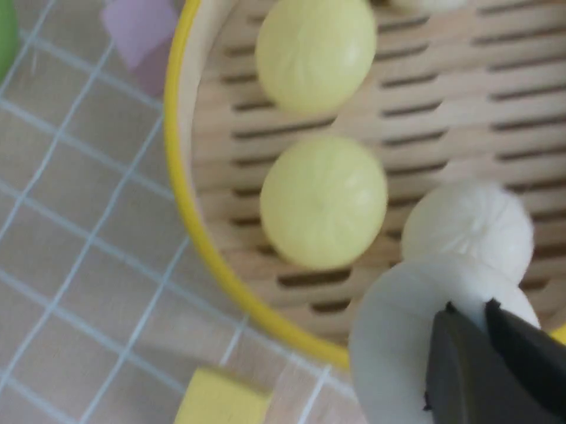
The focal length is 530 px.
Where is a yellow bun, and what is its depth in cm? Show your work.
Location: (316, 37)
Endpoints: (256, 56), (374, 56)
Apparent size = 374 − 256 = 118 px
Physical size ≈ 5.5 cm
Depth = focal length × physical size ÷ apparent size = 530 × 5.5 ÷ 118 = 24.7 cm
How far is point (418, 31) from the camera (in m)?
0.27
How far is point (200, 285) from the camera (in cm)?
28.8
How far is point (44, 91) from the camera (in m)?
0.33
